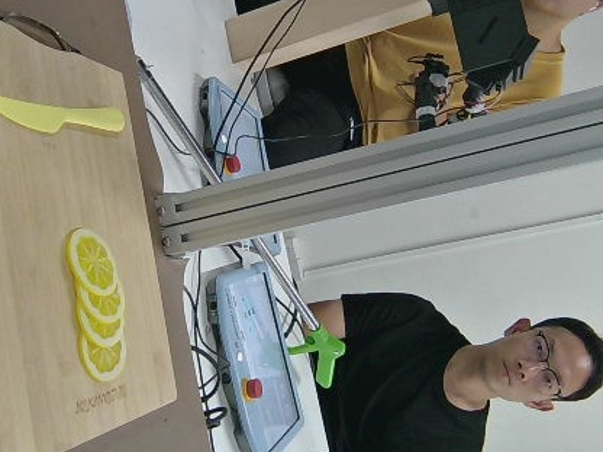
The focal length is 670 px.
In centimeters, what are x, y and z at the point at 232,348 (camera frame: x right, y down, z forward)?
(-10.1, 18.0, 98.5)

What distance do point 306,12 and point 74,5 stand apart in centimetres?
73.4

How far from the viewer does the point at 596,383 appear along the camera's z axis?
1486mm

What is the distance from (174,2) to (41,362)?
823 mm

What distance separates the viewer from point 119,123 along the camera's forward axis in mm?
624

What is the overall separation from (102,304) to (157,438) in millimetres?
161

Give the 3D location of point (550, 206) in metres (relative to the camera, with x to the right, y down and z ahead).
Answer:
(0.862, -0.069, 2.407)

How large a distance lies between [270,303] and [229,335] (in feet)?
0.634

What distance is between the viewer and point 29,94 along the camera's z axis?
0.517m

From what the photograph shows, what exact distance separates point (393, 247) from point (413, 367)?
1.020m

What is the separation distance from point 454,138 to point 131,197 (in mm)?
304

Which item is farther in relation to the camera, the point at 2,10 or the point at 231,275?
the point at 231,275

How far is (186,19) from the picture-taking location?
115.8 centimetres

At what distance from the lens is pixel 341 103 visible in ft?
5.650

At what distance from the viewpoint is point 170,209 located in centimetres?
68.9

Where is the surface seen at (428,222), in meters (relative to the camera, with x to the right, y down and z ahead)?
(0.467, -0.014, 2.529)

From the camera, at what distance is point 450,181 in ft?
2.007

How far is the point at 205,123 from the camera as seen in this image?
1130mm

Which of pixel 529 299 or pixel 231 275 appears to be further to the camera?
pixel 529 299

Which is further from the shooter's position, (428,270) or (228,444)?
(428,270)

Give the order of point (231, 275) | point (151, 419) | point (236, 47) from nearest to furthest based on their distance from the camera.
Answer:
point (151, 419), point (231, 275), point (236, 47)

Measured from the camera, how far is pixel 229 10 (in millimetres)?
1402

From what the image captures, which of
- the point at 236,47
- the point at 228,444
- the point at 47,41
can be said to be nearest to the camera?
the point at 47,41
